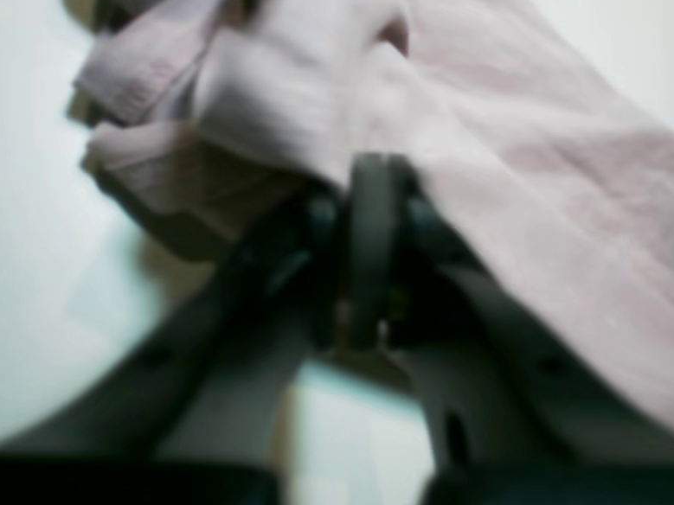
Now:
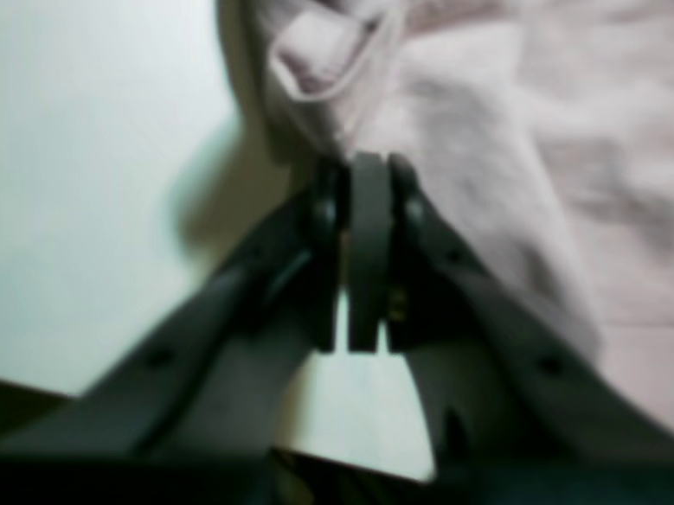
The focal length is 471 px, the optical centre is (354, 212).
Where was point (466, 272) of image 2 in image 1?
on the gripper
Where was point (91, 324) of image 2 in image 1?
out of view
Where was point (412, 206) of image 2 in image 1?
on the gripper
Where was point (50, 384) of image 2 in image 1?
out of view
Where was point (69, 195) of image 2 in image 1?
out of view
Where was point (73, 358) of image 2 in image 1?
out of view
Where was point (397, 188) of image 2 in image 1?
on the gripper
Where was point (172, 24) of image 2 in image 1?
out of view
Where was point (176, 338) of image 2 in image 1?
on the gripper
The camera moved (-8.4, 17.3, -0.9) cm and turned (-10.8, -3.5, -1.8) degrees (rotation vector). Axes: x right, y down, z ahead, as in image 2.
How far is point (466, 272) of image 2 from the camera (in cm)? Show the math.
Match in image 1: it moves with the camera, so can't triangulate
Depth: about 8.2 cm
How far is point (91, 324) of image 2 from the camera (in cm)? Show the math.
Match in image 1: out of view, so can't triangulate
Depth: about 11.9 cm
